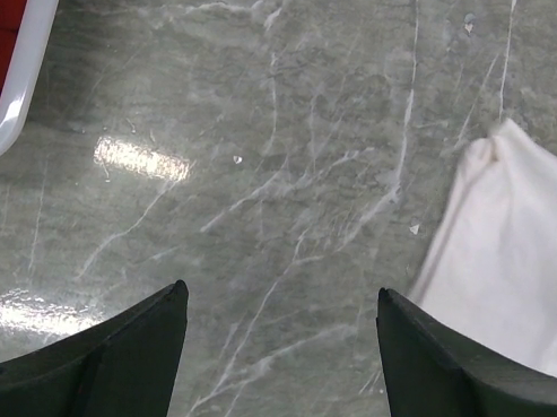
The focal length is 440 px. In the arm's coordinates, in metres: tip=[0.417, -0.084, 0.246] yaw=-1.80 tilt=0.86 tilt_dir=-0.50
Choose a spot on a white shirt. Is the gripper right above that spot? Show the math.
White shirt: pixel (538, 276)
Spot straight below the gripper: (212, 246)
Error right in the picture ≈ 0.337 m
Error up in the picture ≈ -0.033 m
Picture right, in the arm's axes = (cos(yaw), sin(yaw)) = (cos(-1.80), sin(-1.80)) = (-0.227, -0.974)
Picture up, in the arm's axes = (-sin(yaw), cos(yaw)) = (0.974, -0.227)
Move = error right · picture right + error up · picture up = 0.337 · (-0.227, -0.974) + (-0.033) · (0.974, -0.227) = (-0.109, -0.321) m
New position = tip + move = (0.417, -0.084) + (-0.109, -0.321) = (0.308, -0.405) m
Distance to move = √((-0.109)² + (-0.321)²) = 0.339 m
Lined up (within 0.02 m)? 0.339 ≥ 0.02, so no
